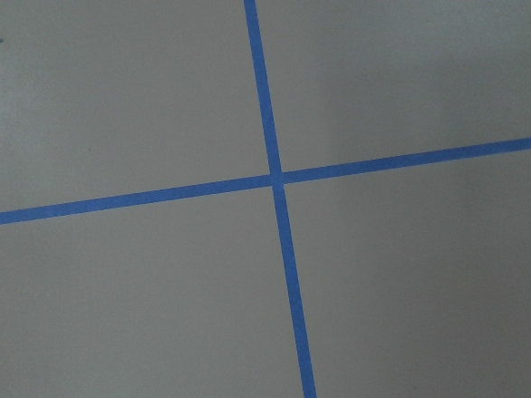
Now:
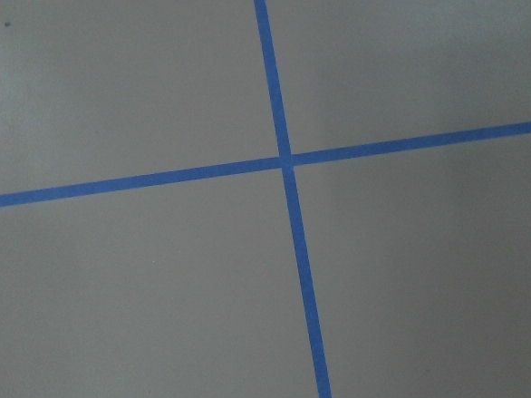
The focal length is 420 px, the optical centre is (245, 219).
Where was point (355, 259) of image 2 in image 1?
[344, 276]
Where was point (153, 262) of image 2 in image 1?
[145, 279]
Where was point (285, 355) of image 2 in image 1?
[275, 371]
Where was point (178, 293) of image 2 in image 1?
[169, 309]
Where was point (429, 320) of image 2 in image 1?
[416, 336]
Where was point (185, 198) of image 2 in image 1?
[176, 215]
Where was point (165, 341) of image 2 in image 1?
[157, 356]
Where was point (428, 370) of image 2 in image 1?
[415, 385]
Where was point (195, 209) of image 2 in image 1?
[186, 227]
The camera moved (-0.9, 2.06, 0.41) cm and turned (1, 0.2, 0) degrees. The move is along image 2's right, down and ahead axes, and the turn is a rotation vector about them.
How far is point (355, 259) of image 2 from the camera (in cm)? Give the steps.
In image 1: (344, 276)
Lens distortion: small
Corrected for the turn = (344, 276) rotated by (-1, -0.2, 0) degrees = (343, 283)
Parallax in y = 283 - 259 = 24 px
Pixels from centre = 283 - 219 = 64 px
Depth = (focal length * move down - pixels from centre * move ahead) / parallax = (420 * 2.06 - 64 * 0.41) / 24 = (865.2 - 26.24) / 24 = 838.96 / 24 = 35.0 cm
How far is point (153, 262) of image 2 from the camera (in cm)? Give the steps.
In image 1: (145, 279)
Lens distortion: small
Corrected for the turn = (145, 279) rotated by (-1, -0.2, 0) degrees = (143, 287)
Parallax in y = 287 - 262 = 25 px
Pixels from centre = 287 - 219 = 68 px
Depth = (focal length * move down - pixels from centre * move ahead) / parallax = (420 * 2.06 - 68 * 0.41) / 25 = (865.2 - 27.88) / 25 = 837.32 / 25 = 33.5 cm
